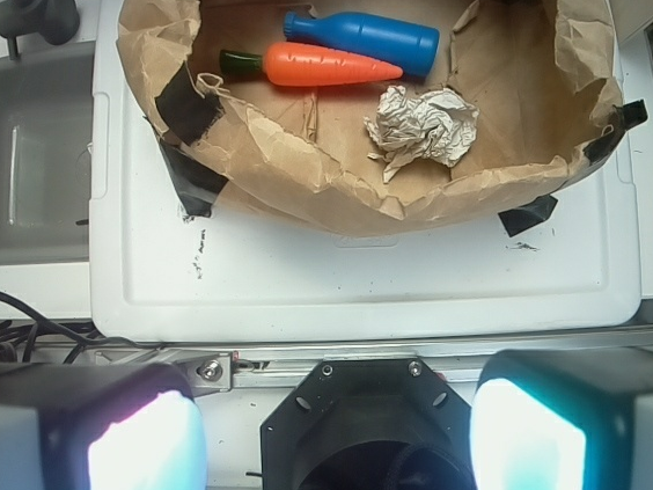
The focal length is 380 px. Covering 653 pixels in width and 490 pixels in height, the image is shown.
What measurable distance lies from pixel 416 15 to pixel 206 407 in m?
0.334

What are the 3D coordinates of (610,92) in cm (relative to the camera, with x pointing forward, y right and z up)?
(17.4, 13.7, 7.4)

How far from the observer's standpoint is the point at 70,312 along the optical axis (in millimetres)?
284

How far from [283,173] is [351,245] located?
5.08 inches

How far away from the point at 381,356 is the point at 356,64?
20.3 centimetres

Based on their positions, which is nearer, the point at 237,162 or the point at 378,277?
the point at 237,162

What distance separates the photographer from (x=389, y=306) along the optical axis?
27.5 centimetres

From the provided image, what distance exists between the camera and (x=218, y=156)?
0.170 metres

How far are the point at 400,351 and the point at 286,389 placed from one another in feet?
0.287

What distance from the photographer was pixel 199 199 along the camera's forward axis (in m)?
0.265

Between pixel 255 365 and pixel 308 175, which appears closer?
pixel 308 175

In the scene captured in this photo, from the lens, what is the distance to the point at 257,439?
27.5 centimetres

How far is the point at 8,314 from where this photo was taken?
0.933 ft

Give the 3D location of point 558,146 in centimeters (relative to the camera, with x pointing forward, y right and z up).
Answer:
(23.6, 14.7, 6.2)

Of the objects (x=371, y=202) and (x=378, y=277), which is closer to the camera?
(x=371, y=202)

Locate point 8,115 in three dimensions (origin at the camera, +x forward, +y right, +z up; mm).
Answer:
(313, -281, 116)

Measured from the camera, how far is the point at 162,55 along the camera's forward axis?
17.1cm

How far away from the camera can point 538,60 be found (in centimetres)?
26.7

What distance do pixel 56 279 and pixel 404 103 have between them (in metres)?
0.289

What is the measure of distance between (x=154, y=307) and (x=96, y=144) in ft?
0.444

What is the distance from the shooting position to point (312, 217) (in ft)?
0.569
